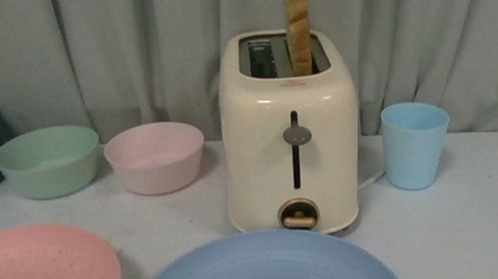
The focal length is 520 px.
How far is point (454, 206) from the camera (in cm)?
59.0
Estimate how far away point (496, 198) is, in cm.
60.1
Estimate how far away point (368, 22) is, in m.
0.641
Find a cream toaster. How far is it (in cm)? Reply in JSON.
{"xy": [290, 127], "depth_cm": 46.1}
